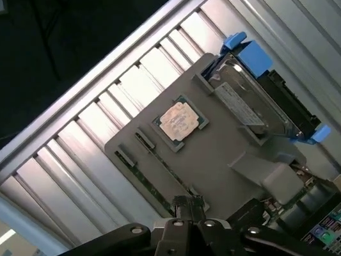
the ram at (143, 141) observed depth: 34 centimeters
pixel (12, 244) observed depth: 33 centimeters
pixel (263, 11) observed depth: 37 centimeters
the hard drive at (257, 98) observed depth: 23 centimeters
the square silver CPU at (180, 121) observed depth: 35 centimeters
pixel (241, 68) observed depth: 22 centimeters
pixel (31, 39) camera range: 116 centimeters
